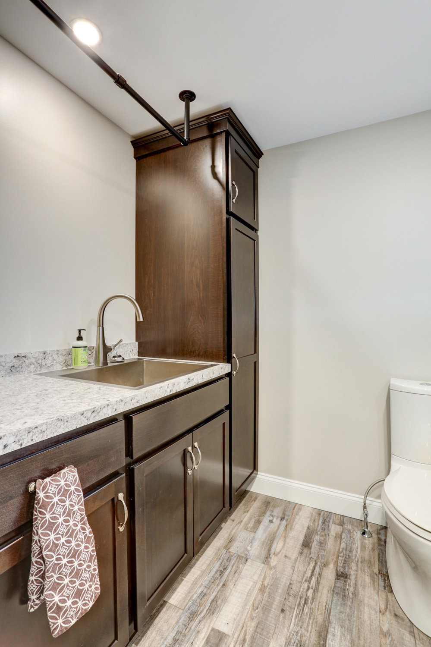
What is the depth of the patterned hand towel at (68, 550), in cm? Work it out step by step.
Edge pixels: (63, 468), (63, 632)
Real span ≈ 36.9 cm
Apparent span = 632 − 468 = 164 px
Focal length ≈ 320 px
Depth = focal length × real span / apparent span = 320 × 36.9 / 164 = 72.0 cm
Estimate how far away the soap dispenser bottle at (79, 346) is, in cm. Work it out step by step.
Edge pixels: (79, 328), (80, 367)
Real span ≈ 18.2 cm
Apparent span = √((80 − 79)² + (367 − 328)²) = 39 px
Depth = focal length × real span / apparent span = 320 × 18.2 / 39 = 149.3 cm
